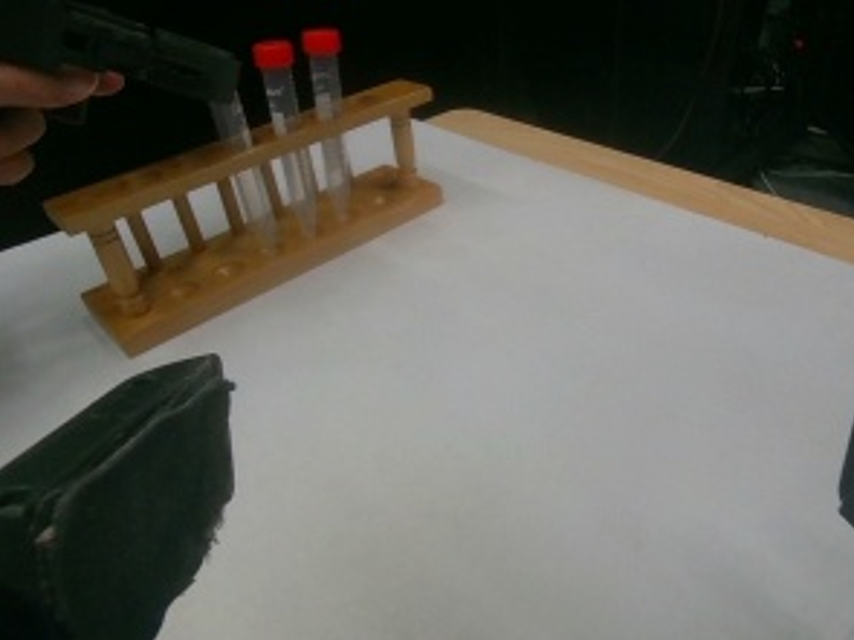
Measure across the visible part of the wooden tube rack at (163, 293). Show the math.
Real size ~ 21.8 cm
Opposite edges: (104, 272), (416, 163)
Size in the image = sqrt((416 - 104)**2 + (272 - 163)**2) = 330 px
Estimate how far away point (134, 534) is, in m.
0.066
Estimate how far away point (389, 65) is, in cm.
142.1
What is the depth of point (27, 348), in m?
0.363
